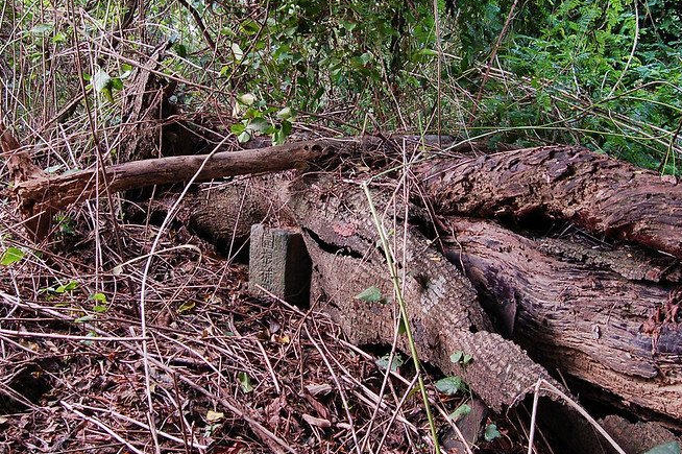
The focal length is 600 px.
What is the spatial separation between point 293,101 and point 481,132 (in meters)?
0.94

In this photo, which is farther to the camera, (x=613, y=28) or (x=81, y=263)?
(x=613, y=28)

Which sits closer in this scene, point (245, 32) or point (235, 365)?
point (235, 365)

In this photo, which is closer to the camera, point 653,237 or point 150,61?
point 653,237

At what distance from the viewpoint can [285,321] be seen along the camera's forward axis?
2.44 m

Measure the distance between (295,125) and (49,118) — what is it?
47.9 inches

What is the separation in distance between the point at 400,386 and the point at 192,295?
99 cm

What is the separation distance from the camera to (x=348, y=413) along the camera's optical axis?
194 cm

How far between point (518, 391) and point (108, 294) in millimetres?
1612

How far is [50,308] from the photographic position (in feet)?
7.26

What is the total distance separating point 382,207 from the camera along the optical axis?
7.53ft

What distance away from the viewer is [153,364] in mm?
2016

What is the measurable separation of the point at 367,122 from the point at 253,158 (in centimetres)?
78

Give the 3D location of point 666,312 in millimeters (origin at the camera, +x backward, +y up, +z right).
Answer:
(-1670, -241, 917)

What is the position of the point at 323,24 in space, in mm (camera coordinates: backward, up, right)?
(-2812, 945, -80)

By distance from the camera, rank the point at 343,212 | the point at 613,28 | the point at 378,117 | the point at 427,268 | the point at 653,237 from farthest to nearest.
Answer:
the point at 613,28 > the point at 378,117 > the point at 343,212 > the point at 427,268 > the point at 653,237

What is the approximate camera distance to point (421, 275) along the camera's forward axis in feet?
6.61

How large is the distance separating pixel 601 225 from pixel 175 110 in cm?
219

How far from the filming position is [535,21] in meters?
3.78

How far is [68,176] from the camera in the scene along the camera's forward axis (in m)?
2.52

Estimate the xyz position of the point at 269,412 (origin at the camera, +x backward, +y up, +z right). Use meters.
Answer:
(-1.91, -0.58, -0.22)

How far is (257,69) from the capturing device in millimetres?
2763

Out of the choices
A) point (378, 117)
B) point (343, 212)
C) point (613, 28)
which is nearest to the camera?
point (343, 212)
